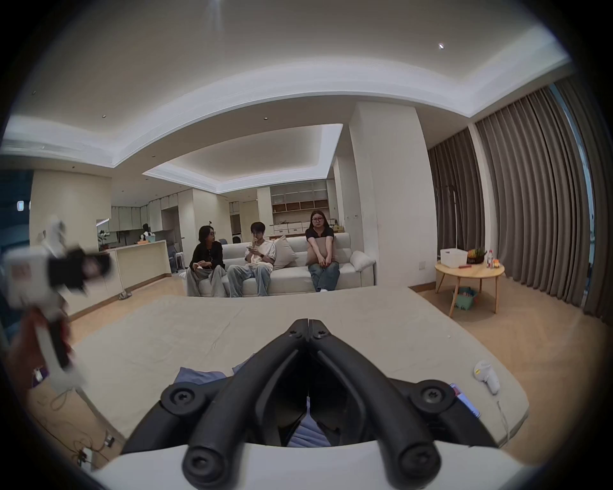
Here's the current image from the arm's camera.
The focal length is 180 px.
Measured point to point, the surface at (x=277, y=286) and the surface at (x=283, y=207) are 423.8 cm apart.
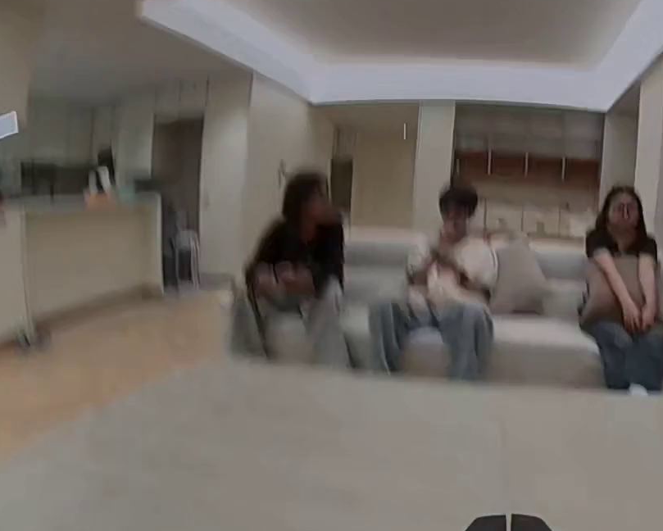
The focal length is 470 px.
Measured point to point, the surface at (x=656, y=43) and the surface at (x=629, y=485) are 374.3 cm apart.
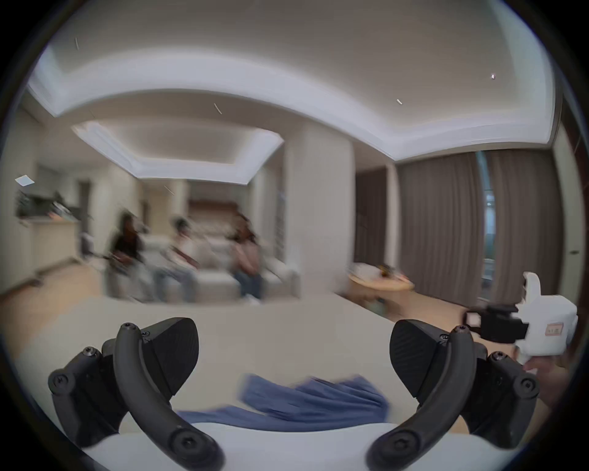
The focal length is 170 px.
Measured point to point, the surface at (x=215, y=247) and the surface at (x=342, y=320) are 197.6 cm apart.
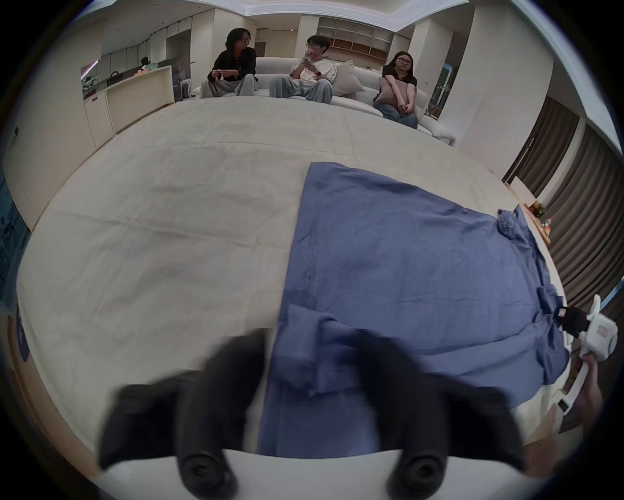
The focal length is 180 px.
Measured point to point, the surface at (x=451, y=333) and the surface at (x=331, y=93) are 167.7 cm apart.
